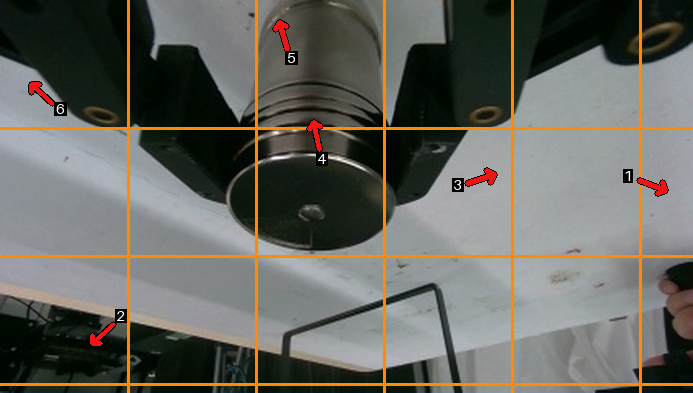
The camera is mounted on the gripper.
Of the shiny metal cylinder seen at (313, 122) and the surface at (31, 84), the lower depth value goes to the shiny metal cylinder seen at (313, 122).
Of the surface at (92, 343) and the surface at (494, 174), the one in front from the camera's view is the surface at (494, 174).
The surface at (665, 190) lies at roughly 221 millimetres from the camera.
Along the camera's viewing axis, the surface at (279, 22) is 93 millimetres out.
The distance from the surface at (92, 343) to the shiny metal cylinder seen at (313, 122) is 3026 millimetres.
